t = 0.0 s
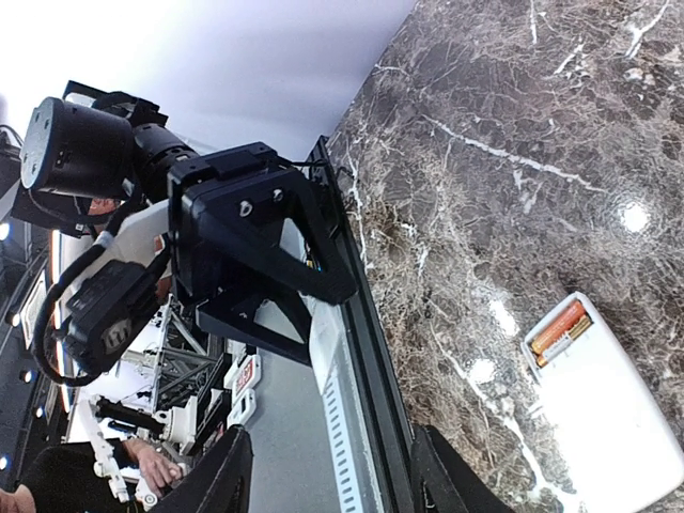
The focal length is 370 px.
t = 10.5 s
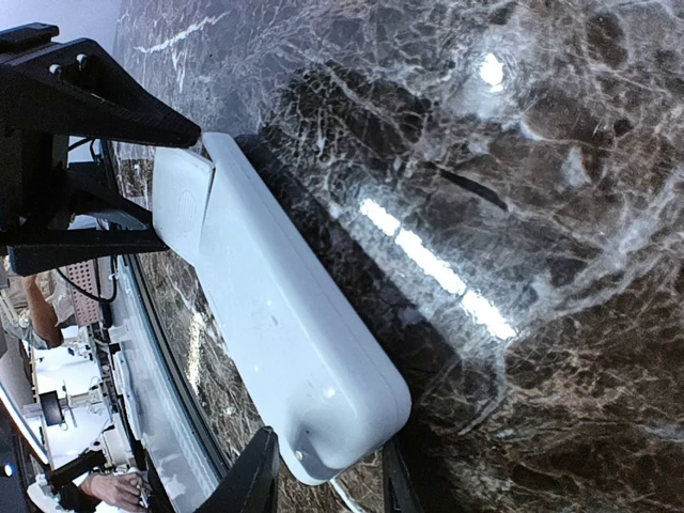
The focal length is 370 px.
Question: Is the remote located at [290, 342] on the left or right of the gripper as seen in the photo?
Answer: Left

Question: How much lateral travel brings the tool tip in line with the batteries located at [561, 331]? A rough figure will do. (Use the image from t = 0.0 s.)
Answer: Right: 14 centimeters

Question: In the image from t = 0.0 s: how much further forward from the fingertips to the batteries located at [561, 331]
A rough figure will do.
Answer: 9 centimeters

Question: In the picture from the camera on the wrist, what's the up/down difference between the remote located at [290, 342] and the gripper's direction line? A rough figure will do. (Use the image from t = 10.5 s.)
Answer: Up: 3 centimeters

